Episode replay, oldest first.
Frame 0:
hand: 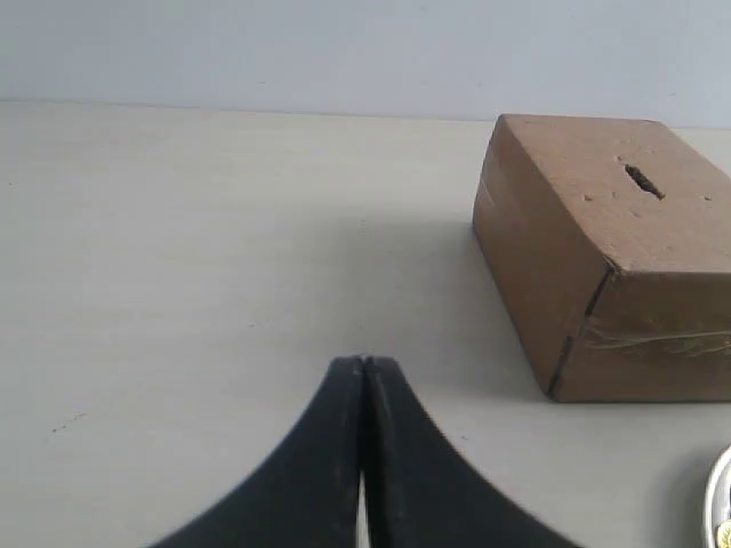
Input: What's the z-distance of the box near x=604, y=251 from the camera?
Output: approx. 29 centimeters
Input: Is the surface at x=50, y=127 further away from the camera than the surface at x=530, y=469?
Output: yep
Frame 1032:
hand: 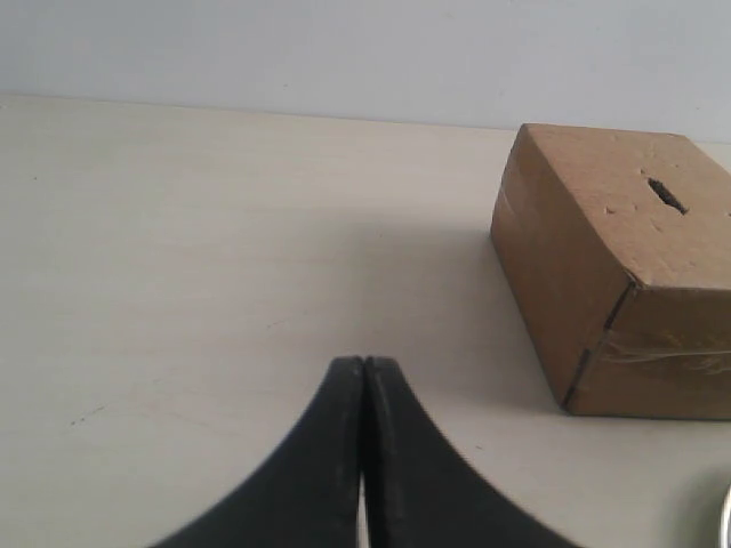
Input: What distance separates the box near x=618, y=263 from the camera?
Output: approx. 29 centimeters
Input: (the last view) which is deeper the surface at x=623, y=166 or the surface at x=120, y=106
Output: the surface at x=120, y=106
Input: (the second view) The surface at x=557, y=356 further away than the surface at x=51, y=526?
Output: yep
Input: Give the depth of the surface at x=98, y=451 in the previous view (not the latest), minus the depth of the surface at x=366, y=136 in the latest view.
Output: -35 centimeters
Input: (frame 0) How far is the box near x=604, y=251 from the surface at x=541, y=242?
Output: approx. 6 centimeters
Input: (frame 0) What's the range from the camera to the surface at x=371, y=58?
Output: approx. 64 centimeters
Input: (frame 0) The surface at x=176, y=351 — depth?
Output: approx. 35 centimeters
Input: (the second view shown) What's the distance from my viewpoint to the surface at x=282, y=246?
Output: approx. 45 centimeters
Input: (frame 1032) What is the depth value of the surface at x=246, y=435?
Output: approx. 31 centimeters
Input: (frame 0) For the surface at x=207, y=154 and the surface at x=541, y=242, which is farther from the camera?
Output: the surface at x=207, y=154
